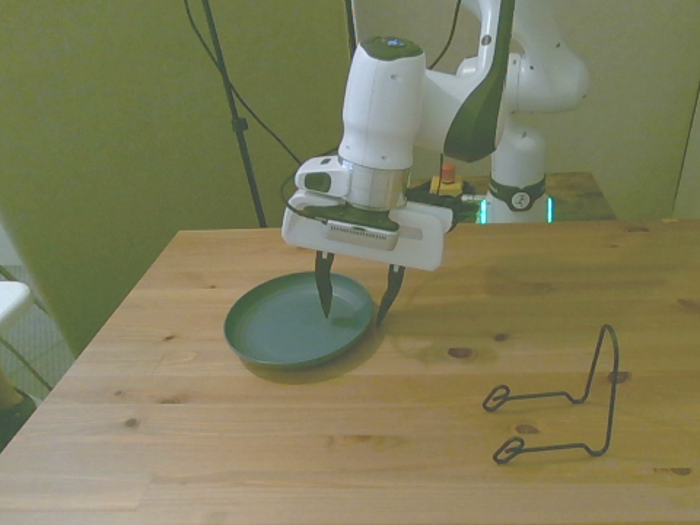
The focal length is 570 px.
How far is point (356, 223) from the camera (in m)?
0.69
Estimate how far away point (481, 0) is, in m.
0.70
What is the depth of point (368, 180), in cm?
63.1
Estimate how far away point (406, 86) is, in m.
0.59
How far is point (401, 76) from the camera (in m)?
0.59
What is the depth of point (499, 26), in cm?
68.4
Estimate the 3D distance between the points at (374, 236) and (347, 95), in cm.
16.9
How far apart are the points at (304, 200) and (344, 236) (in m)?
0.07
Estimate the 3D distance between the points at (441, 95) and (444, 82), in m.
0.02
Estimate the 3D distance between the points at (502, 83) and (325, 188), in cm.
24.6
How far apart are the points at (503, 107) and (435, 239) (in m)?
0.18
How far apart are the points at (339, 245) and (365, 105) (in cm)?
18.0
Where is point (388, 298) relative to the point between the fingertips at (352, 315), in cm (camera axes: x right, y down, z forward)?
5.1, -2.5, -2.7
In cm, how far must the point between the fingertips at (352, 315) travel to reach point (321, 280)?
6.8
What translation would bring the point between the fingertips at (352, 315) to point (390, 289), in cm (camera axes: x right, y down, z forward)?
5.3, -3.7, -3.3
